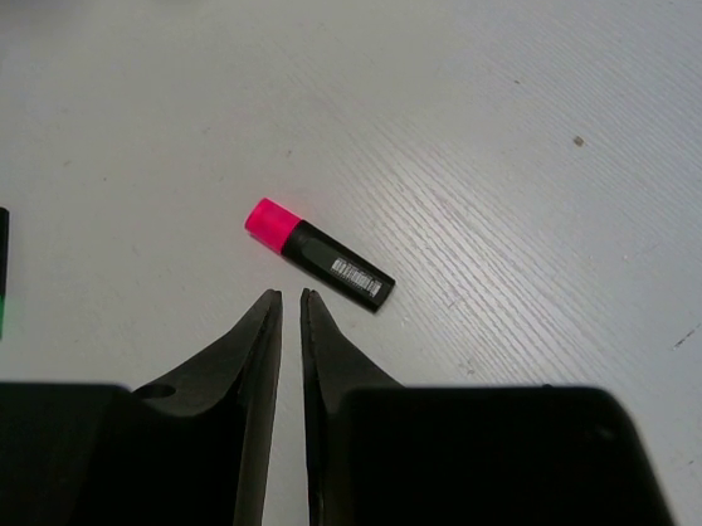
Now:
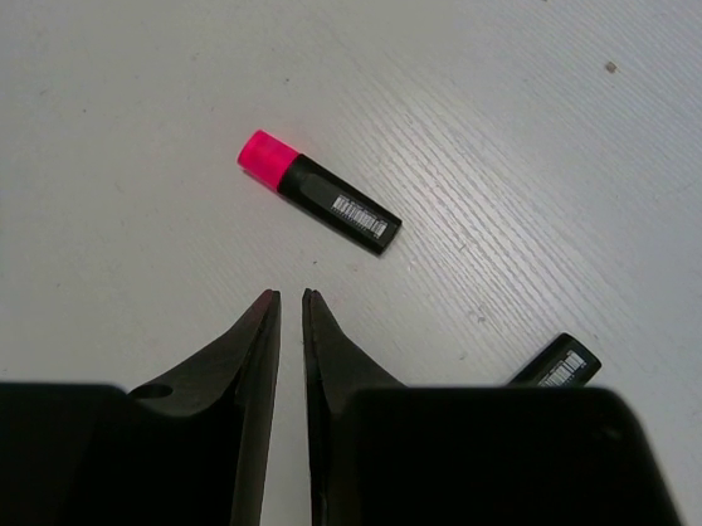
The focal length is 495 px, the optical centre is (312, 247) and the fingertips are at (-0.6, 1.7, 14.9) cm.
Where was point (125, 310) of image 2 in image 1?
[138, 364]
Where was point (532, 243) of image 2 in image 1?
[515, 300]
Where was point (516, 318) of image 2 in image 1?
[503, 371]
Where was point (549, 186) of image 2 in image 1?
[528, 248]
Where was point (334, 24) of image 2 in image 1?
[331, 103]
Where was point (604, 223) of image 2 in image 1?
[580, 281]
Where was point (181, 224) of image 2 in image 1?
[193, 284]
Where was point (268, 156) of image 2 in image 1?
[273, 222]
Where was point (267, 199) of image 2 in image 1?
[272, 261]
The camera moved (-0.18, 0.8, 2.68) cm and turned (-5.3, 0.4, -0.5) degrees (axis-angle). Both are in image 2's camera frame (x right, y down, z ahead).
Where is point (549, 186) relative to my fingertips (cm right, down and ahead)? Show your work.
Match in image 1: (528, 248)
Lens distortion: small
With the camera's turn undone = (528, 248) rotated by (5.3, -0.4, 0.5) degrees = (525, 204)
Parallax in x = 525 - 549 = -24 px
Pixels from centre = 525 - 312 = 213 px
Depth = (focal length * move right - pixels from centre * move ahead) / parallax = (495 * (-0.18) - 213 * 2.68) / (-24) = (-89.1 - 570.84) / (-24) = -659.94 / (-24) = 27.5 cm
Right of the camera = (x - centre x) * depth / focal length = (549 - 312) * 27.5 / 495 = 13.2 cm
Down from the camera = (y - centre y) * depth / focal length = (186 - 247) * 27.5 / 495 = -3.4 cm
Offset = (right, down, depth) - fingertips = (13.2, -3.4, 27.5) - (-0.6, 1.7, 14.9) = (13.8, -5.1, 12.6) cm
Is that point where the fingertips would close? no
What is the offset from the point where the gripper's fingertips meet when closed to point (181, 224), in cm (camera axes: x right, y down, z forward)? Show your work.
Match in image 1: (193, 284)
Lens distortion: small
With the camera's turn undone = (193, 284) rotated by (5.3, -0.4, 0.5) degrees = (190, 237)
Parallax in y = 237 - 224 = 13 px
Pixels from centre = 237 - 247 = -10 px
Depth = (focal length * move down - pixels from centre * move ahead) / parallax = (495 * 0.8 - (-10) * 2.68) / 13 = (396 - (-26.8)) / 13 = 422.8 / 13 = 32.5 cm
Right of the camera = (x - centre x) * depth / focal length = (181 - 312) * 32.5 / 495 = -8.6 cm
Down from the camera = (y - centre y) * depth / focal length = (224 - 247) * 32.5 / 495 = -1.5 cm
Offset = (right, down, depth) - fingertips = (-8.6, -1.5, 32.5) - (-0.6, 1.7, 14.9) = (-8.0, -3.2, 17.6) cm
Is that point where the fingertips would close? no
